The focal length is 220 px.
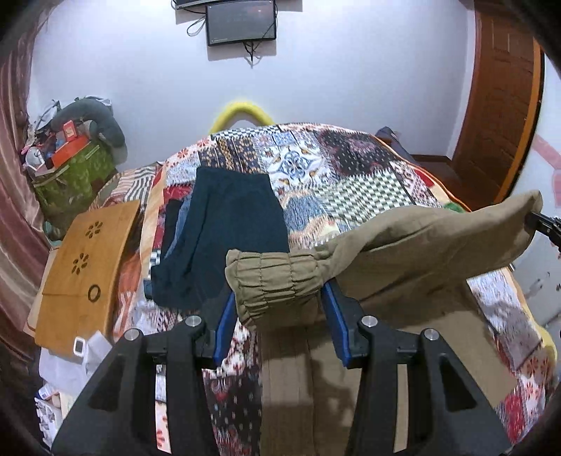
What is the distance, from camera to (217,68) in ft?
3.32

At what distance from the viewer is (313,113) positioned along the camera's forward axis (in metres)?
1.36

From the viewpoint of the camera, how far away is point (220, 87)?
1.10 m

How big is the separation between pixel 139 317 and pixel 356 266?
1.277ft

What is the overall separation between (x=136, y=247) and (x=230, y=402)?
1.650 ft

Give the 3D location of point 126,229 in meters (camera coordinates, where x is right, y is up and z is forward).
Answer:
(-0.442, -0.009, 0.499)

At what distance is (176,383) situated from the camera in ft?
0.15

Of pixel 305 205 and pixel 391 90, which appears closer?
pixel 305 205

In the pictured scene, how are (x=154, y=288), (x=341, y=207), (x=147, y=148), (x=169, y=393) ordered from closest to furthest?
(x=169, y=393) → (x=154, y=288) → (x=341, y=207) → (x=147, y=148)

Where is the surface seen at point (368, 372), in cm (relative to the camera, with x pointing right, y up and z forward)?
(2.8, -4.6, 5.3)

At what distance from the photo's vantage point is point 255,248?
1.240 ft

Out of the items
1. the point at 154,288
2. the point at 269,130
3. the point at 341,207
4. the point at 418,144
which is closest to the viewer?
the point at 154,288

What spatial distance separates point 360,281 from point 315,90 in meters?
1.46

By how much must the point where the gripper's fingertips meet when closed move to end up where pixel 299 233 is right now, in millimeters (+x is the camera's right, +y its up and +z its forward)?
(34, 22, 264)

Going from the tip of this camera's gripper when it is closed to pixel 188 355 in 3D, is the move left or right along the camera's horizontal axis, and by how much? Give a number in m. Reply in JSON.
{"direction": "left", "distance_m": 0.031}

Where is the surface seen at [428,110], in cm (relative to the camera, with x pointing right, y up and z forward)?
(133.3, 105.5, 141.3)

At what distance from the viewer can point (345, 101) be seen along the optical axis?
4.314 ft

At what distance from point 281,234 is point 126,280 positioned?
0.40 m

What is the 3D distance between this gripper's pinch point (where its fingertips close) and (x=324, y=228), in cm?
25.7

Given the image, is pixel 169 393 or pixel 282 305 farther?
pixel 282 305

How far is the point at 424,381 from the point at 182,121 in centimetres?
153.9

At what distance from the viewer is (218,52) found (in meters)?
0.94

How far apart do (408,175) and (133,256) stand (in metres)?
0.80

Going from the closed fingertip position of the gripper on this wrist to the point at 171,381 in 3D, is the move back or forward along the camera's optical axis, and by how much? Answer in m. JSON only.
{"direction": "back", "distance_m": 0.085}

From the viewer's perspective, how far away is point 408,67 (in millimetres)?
1121

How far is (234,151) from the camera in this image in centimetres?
61.7

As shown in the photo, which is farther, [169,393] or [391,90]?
[391,90]
